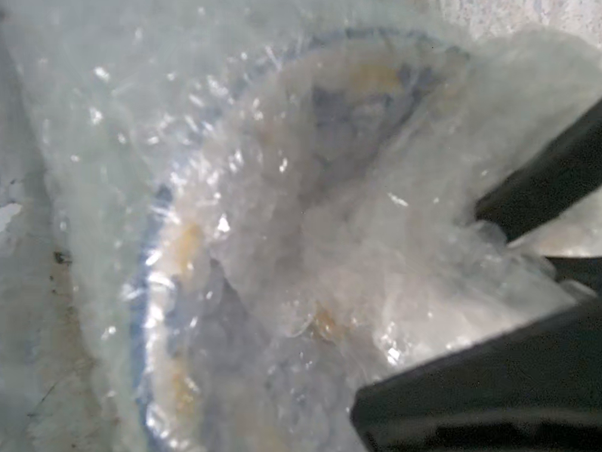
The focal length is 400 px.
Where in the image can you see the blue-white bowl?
(230,337)

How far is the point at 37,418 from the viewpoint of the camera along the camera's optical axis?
112 mm

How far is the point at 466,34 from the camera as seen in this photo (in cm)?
17.8

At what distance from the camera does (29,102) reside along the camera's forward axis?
11.8 cm

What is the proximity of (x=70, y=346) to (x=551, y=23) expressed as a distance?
0.244 metres

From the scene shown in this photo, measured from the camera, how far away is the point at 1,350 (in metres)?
0.110

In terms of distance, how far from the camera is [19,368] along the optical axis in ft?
0.365

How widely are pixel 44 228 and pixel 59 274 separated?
0.012 meters

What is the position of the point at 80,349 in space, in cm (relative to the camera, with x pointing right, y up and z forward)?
(-6.2, -3.3, 11.6)

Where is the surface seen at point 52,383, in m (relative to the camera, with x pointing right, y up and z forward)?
(-0.069, -0.041, 0.113)

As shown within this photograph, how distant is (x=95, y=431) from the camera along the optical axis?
0.116m

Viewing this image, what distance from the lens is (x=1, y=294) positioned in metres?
0.112

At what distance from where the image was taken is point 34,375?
0.112 metres
